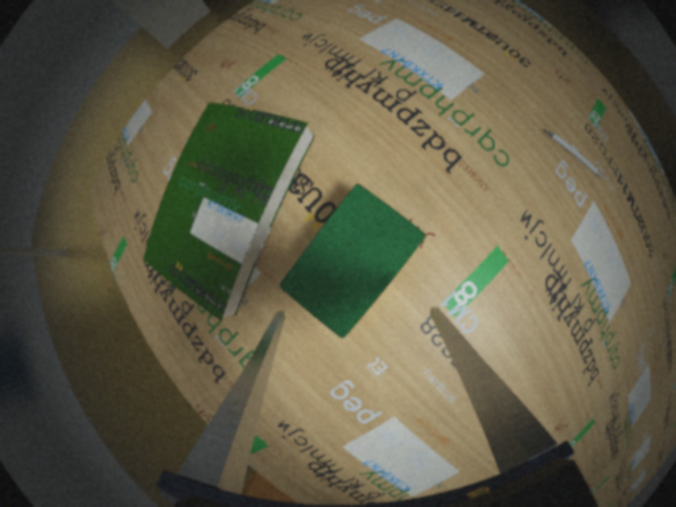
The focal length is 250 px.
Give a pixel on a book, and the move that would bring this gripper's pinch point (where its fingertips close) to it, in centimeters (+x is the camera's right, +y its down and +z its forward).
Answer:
[225,202], offset (-11.3, -7.7, 7.9)

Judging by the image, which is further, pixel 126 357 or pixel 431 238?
pixel 126 357

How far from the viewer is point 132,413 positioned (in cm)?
139.5

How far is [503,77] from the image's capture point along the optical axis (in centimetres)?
18.8

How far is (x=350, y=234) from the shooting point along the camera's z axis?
0.17 meters

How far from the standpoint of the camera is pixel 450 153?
7.85 inches

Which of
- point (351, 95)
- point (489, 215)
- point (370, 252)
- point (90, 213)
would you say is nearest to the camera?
point (370, 252)

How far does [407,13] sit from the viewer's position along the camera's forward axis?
0.21 meters

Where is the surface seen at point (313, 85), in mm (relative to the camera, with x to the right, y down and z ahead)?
(-26, -181, 222)

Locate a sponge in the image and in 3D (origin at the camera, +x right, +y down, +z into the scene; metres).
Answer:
(351, 260), at (0.010, 0.005, 0.173)

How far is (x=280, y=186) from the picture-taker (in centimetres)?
20.9

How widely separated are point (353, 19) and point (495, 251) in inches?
12.92

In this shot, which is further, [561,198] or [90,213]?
[90,213]

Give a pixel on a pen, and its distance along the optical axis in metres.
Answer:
(574, 153), 0.169 metres

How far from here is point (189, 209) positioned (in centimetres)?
21.1

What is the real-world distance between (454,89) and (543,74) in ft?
0.51

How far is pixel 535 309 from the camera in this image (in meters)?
0.18

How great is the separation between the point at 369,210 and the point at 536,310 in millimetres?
194

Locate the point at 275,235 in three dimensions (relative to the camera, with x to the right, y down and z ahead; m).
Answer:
(-0.058, -0.017, 0.224)

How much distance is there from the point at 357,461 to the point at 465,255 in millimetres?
248
